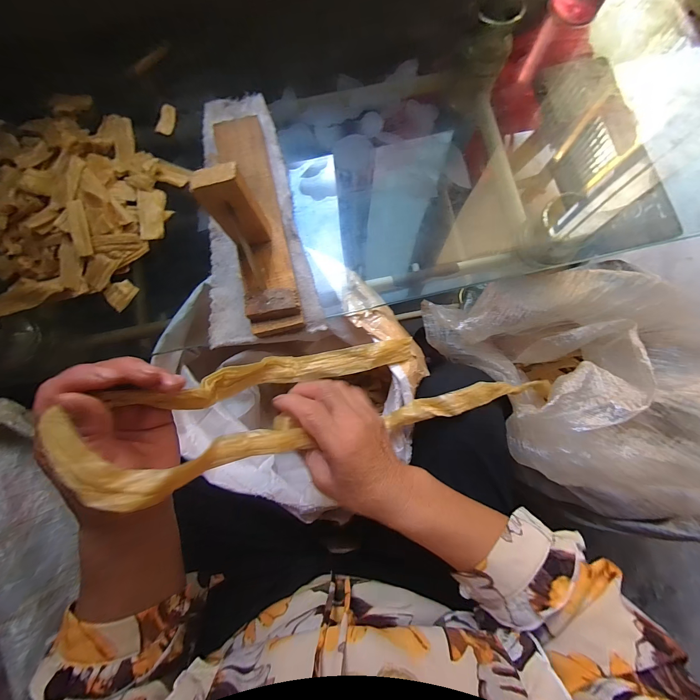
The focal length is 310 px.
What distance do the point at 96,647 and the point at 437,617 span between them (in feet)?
0.97

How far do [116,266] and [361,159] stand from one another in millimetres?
336

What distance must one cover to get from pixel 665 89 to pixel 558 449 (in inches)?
59.82

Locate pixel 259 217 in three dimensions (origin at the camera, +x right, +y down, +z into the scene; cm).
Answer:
(-9.2, -13.6, 32.1)

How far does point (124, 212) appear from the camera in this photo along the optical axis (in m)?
0.38

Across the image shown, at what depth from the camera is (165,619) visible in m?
0.27

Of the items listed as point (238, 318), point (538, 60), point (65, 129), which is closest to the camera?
point (238, 318)

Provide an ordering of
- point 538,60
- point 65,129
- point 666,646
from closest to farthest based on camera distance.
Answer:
1. point 666,646
2. point 65,129
3. point 538,60

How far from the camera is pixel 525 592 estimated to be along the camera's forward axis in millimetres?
250

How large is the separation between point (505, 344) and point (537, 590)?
0.36m

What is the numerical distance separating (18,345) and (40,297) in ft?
0.32

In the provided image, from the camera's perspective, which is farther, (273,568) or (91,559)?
(273,568)

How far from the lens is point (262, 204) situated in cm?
36.7

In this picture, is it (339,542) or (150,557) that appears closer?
(150,557)

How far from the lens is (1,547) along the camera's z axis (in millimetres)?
323

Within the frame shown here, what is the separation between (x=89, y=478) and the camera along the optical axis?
0.18m

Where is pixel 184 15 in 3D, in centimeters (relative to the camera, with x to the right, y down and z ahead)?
(-22.6, -45.7, 42.7)

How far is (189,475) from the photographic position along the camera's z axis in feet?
0.72

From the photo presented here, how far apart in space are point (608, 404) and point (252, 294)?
1.378 feet

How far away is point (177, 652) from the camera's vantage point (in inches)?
10.87

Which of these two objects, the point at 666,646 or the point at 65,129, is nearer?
the point at 666,646

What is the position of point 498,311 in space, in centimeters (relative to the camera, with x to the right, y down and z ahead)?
(19.0, -4.9, 40.0)

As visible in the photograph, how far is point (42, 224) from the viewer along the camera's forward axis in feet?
1.21
